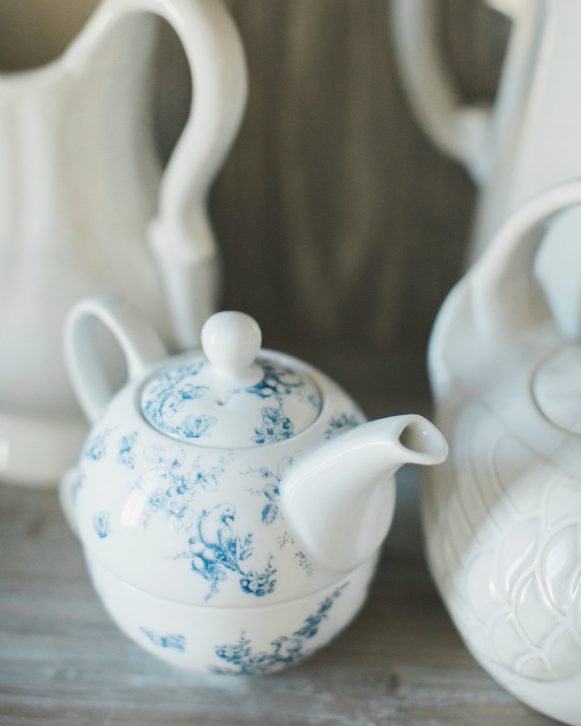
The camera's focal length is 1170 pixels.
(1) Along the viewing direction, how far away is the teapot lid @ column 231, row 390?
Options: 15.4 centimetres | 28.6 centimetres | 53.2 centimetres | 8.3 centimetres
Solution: 53.2 centimetres
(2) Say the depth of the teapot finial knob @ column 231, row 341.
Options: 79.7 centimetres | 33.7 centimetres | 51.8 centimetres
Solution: 51.8 centimetres
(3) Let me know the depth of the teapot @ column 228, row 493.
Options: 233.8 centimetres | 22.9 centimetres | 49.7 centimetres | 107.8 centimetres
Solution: 49.7 centimetres
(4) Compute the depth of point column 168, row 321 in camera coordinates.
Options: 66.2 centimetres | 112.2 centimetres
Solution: 66.2 centimetres
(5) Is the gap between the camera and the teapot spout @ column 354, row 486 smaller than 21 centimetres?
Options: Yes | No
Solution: No
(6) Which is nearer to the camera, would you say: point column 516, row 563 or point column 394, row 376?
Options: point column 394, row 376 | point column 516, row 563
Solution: point column 516, row 563
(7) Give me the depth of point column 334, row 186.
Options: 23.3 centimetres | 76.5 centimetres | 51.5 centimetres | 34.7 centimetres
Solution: 76.5 centimetres
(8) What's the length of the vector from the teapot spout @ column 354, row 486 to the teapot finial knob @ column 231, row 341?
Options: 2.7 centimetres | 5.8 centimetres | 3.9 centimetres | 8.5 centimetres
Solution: 8.5 centimetres
